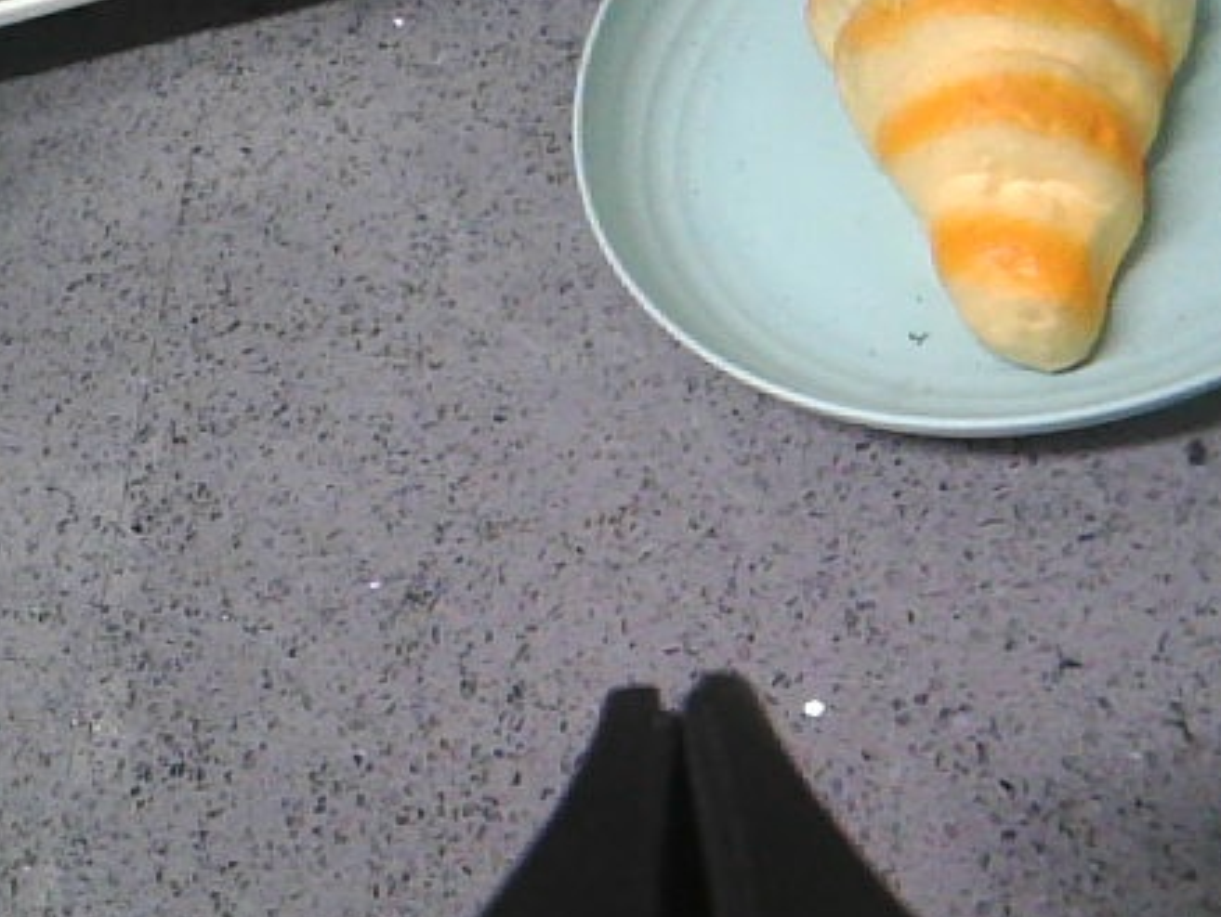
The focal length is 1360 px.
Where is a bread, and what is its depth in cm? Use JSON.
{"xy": [1002, 12], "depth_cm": 27.9}
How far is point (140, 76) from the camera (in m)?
0.428
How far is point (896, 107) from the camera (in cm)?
29.2
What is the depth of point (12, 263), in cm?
40.3
